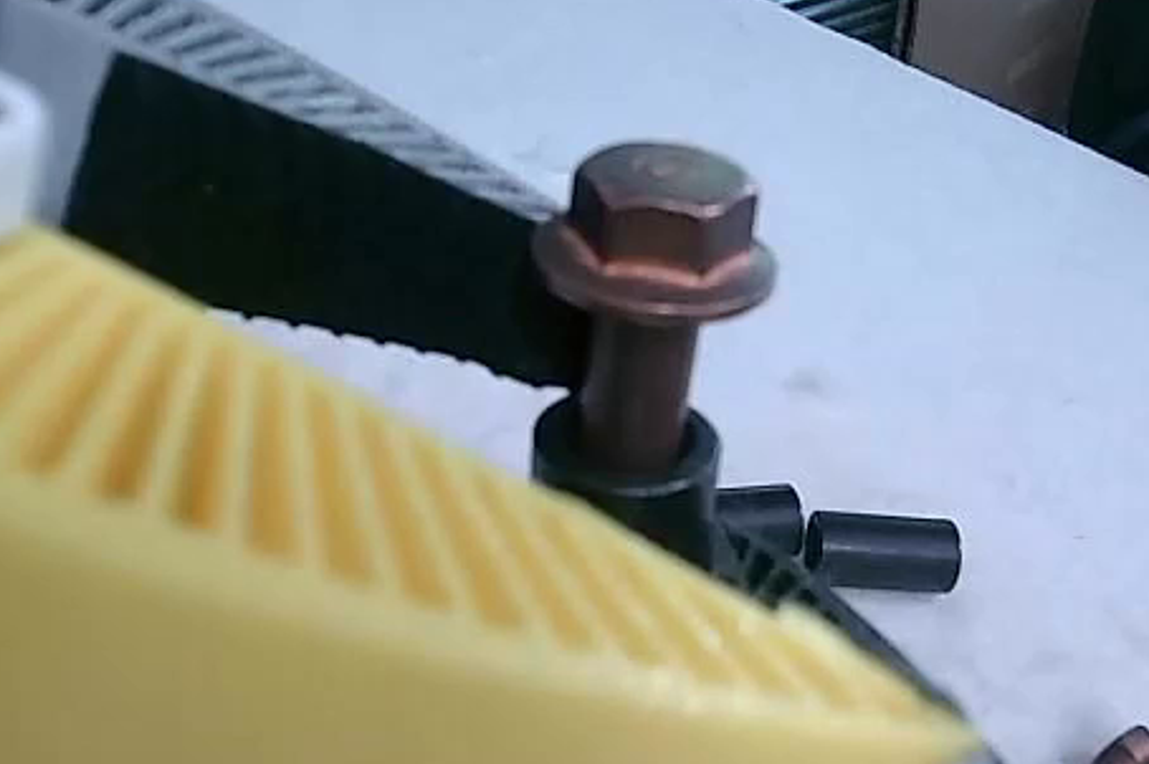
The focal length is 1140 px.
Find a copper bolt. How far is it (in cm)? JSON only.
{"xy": [654, 251], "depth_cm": 9.5}
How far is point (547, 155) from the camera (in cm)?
44.0
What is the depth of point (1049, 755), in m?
0.251
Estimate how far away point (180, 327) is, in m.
0.069
